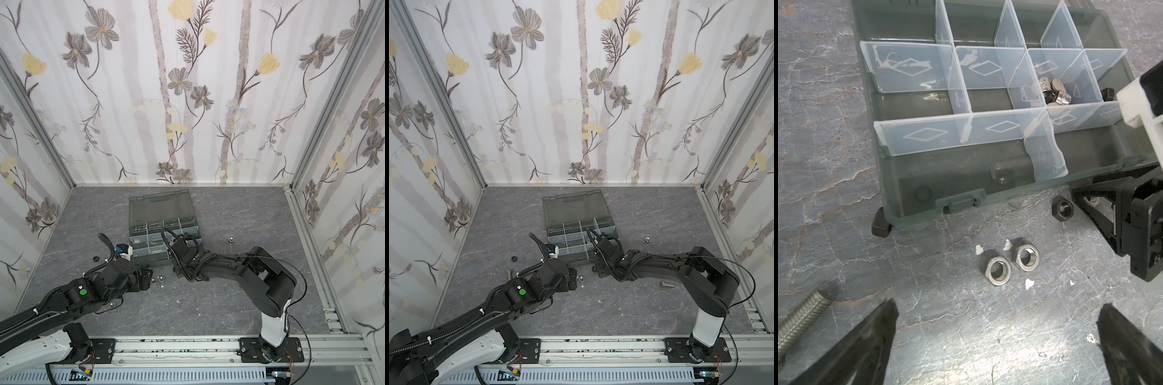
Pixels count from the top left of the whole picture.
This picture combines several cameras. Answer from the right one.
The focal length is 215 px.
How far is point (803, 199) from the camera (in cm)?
17.7
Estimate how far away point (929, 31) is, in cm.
22.6
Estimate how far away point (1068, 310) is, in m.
0.219
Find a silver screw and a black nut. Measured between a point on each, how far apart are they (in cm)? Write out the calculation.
Silver screw: at (781, 329), depth ≈ 14.2 cm
Black nut: at (1063, 210), depth ≈ 24.2 cm
Difference in the image plane ≈ 22.7 cm
Depth difference = 24.2 − 14.2 = 10.0 cm
Distance = √(difference in the image plane² + depth difference²) = √(22.7² + 10.0²) = 24.8 cm
